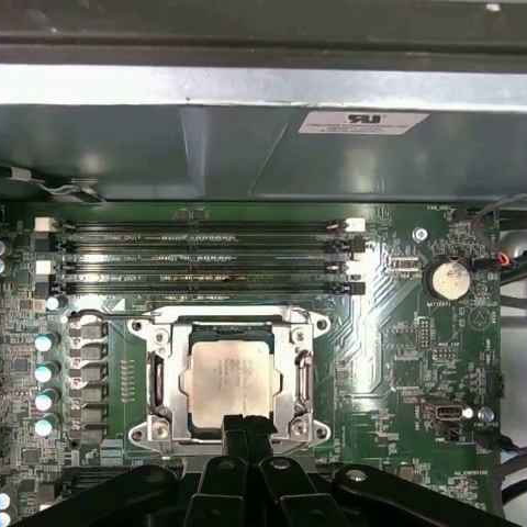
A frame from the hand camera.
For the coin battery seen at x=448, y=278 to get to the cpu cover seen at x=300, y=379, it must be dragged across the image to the left.
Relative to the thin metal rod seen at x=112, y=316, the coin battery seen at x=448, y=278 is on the right in the image.
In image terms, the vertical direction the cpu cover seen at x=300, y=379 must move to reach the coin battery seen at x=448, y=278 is up.
